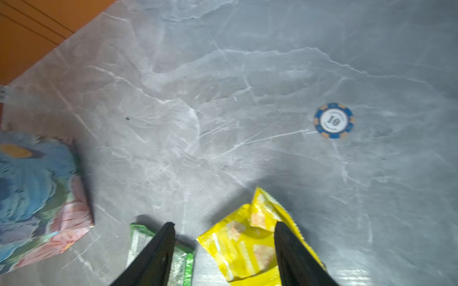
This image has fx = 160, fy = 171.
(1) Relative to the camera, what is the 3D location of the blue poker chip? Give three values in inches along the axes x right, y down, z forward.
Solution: (5.3, -0.8, 7.6)
